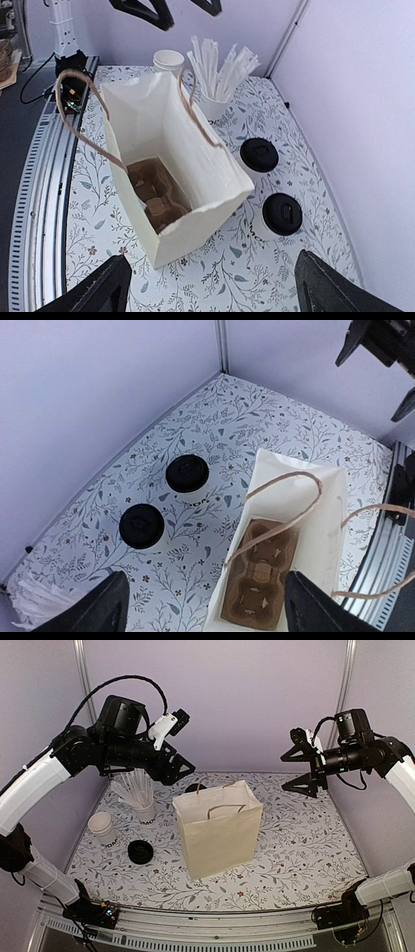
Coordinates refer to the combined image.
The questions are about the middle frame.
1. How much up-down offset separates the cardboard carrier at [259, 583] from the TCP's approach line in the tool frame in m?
0.264 down
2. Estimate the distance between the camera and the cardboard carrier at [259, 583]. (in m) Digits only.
0.376
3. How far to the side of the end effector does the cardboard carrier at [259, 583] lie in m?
0.102 right
